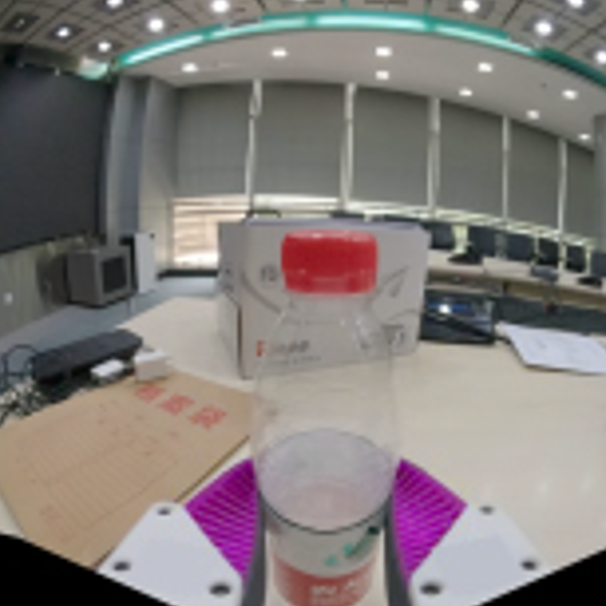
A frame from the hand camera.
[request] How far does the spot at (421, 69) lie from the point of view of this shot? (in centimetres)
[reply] 343.8 centimetres
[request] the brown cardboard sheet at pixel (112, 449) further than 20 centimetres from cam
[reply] yep
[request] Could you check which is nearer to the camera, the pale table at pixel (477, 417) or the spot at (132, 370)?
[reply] the pale table at pixel (477, 417)
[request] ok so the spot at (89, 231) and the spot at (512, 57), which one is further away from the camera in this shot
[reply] the spot at (89, 231)
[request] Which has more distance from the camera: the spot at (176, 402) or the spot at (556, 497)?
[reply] the spot at (176, 402)
